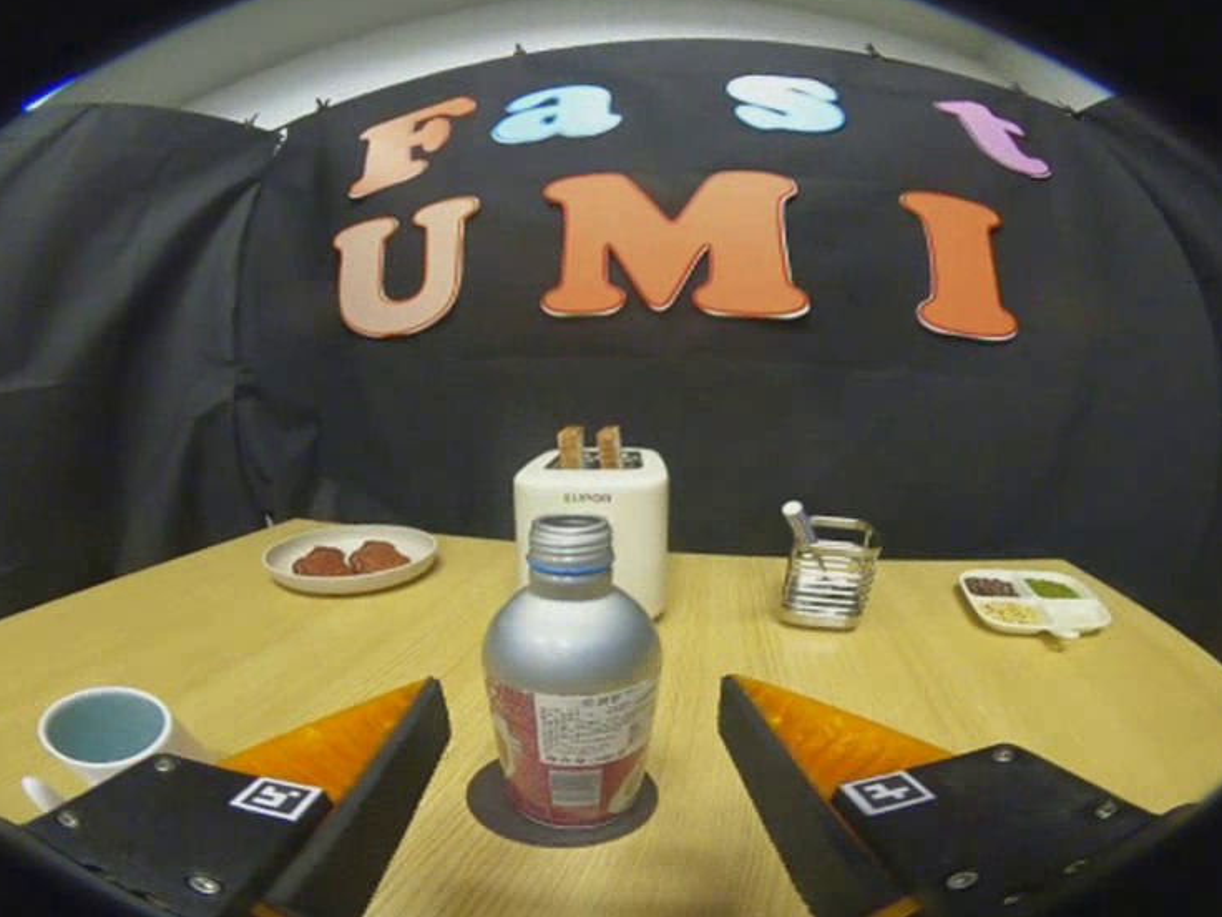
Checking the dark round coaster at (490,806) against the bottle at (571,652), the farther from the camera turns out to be the dark round coaster.
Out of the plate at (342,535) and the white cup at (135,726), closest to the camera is the white cup.
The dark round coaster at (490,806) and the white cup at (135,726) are 20 cm apart.
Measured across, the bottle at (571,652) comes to 7 cm.
